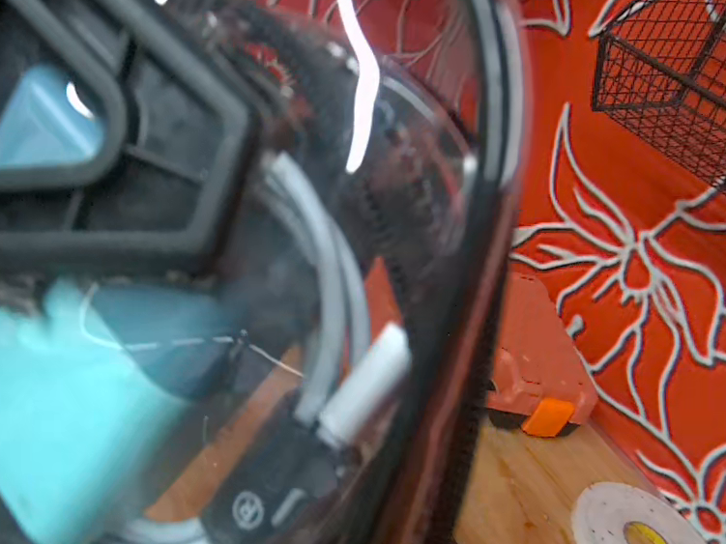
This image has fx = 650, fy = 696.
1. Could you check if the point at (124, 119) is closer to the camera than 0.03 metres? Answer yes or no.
no
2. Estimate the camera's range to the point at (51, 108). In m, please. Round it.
0.07 metres
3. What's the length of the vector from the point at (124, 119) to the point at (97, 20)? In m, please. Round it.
0.01 metres
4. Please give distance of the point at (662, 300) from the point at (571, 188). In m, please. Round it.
0.15 metres
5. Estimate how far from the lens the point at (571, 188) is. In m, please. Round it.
0.78 metres
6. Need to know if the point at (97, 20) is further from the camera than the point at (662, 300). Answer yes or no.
no
